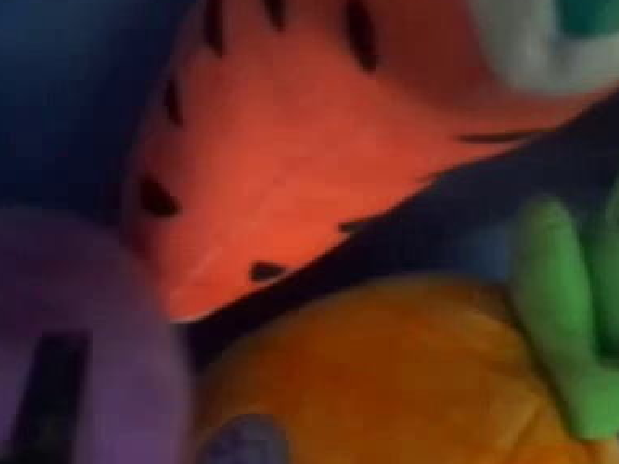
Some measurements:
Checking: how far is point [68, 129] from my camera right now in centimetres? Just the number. 24
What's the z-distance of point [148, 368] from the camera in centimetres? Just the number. 20
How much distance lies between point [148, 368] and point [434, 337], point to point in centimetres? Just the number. 6
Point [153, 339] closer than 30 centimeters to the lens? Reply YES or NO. YES
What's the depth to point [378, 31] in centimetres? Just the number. 16
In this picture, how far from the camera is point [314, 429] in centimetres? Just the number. 23
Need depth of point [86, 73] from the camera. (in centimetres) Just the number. 23
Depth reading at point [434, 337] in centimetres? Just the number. 23
